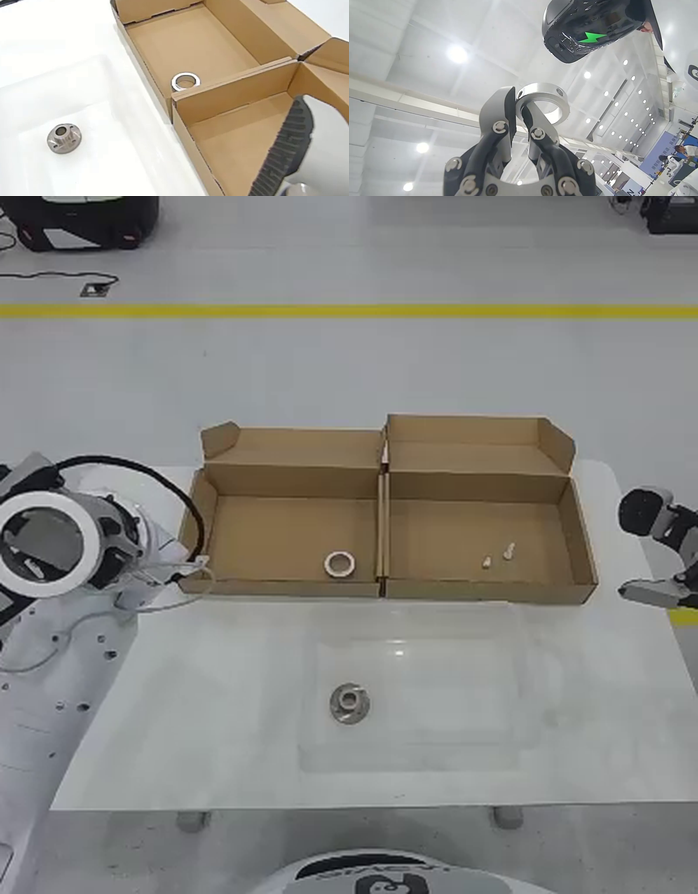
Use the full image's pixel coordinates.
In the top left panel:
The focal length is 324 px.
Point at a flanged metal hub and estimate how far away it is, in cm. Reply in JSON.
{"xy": [64, 139], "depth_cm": 50.7}
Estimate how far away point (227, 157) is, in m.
0.472
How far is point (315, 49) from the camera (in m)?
0.496
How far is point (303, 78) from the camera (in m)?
0.498
